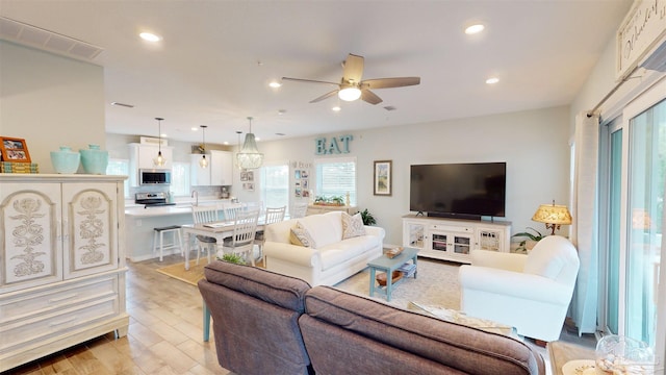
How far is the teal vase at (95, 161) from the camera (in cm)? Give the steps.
Edges: (93, 144), (93, 174)
True size ≈ 28.2 cm
Apparent size = 174 - 144 = 30 px
Focal length ≈ 280 px
Depth = focal length × true size / apparent size = 280 × 28.2 / 30 = 263.2 cm
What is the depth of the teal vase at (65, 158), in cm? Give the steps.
Edges: (51, 160), (80, 160)
True size ≈ 25.3 cm
Apparent size = 80 - 51 = 29 px
Depth = focal length × true size / apparent size = 280 × 25.3 / 29 = 244.3 cm
